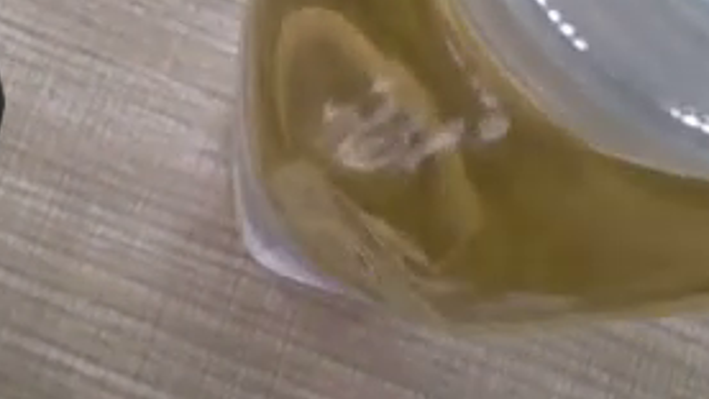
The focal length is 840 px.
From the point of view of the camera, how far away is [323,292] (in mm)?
211

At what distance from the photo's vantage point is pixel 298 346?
209 mm

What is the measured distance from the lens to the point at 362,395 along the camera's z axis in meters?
0.212

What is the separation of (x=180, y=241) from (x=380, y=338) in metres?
0.055

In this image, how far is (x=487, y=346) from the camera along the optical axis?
219mm

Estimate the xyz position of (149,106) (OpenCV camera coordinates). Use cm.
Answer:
(-5.1, -2.3, 20.5)

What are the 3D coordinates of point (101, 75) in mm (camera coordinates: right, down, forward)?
(-63, -31, 203)

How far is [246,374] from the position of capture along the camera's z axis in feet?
0.676

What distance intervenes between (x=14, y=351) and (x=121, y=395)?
0.090 ft

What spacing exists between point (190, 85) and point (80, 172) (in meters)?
0.035

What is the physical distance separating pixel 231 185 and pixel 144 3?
0.170 ft

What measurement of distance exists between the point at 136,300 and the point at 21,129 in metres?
0.051

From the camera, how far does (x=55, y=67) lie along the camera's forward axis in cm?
20.1

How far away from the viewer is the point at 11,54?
0.199m

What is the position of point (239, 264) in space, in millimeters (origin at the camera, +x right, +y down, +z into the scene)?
(-29, 16, 207)

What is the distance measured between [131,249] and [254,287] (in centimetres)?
3.2

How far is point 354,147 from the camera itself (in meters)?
0.077

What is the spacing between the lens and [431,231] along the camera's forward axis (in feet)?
0.252
